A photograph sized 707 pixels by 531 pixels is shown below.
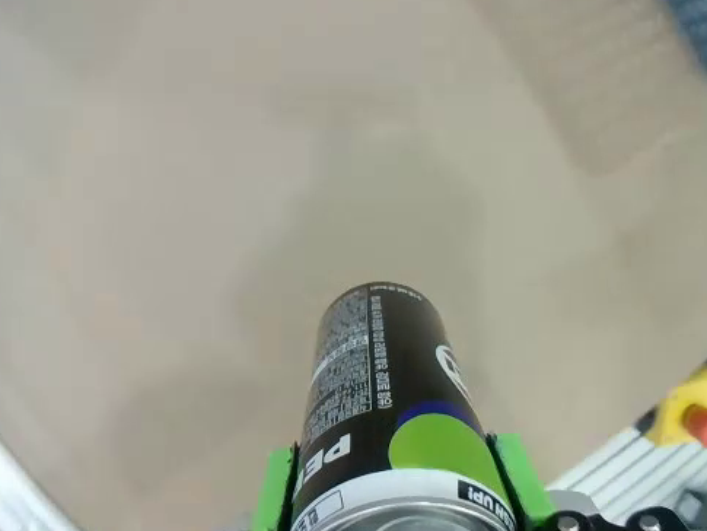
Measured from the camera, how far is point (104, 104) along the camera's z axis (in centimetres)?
29.6

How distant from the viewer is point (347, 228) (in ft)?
1.048

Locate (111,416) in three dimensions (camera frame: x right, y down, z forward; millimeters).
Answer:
(-166, 99, 323)

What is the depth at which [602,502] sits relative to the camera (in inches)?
20.74

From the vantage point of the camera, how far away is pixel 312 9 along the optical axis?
0.983 ft

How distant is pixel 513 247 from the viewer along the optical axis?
1.081ft

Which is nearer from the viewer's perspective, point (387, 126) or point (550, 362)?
point (387, 126)

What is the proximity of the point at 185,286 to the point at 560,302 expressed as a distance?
9.66 inches

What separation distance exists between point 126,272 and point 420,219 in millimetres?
187

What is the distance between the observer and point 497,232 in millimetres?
327

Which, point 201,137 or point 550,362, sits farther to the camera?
point 550,362

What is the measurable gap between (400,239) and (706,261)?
0.243 m

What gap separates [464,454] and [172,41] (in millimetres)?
292

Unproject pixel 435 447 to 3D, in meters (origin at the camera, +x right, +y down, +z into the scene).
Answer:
(0.018, 0.040, 0.111)

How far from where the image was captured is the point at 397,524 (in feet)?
0.316

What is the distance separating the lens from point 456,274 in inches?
12.96

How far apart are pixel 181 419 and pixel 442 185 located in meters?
0.227

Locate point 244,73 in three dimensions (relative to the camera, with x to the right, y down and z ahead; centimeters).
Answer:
(-6.7, -11.7, 30.2)

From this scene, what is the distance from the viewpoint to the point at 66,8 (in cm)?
28.4

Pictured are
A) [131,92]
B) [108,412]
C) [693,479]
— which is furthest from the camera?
[693,479]

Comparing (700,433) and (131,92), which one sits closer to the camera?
(131,92)

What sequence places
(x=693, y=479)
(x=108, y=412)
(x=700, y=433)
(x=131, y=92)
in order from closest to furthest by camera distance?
1. (x=131, y=92)
2. (x=108, y=412)
3. (x=700, y=433)
4. (x=693, y=479)

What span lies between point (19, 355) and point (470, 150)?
0.330 metres
